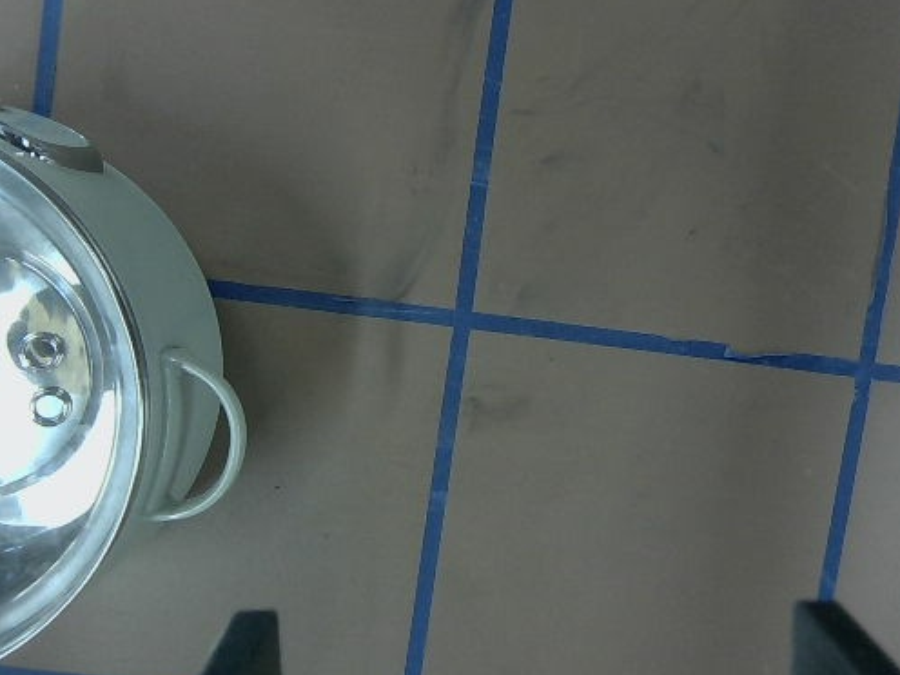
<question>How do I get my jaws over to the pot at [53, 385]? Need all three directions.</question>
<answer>203 millimeters left, 4 millimeters up, 227 millimeters forward</answer>
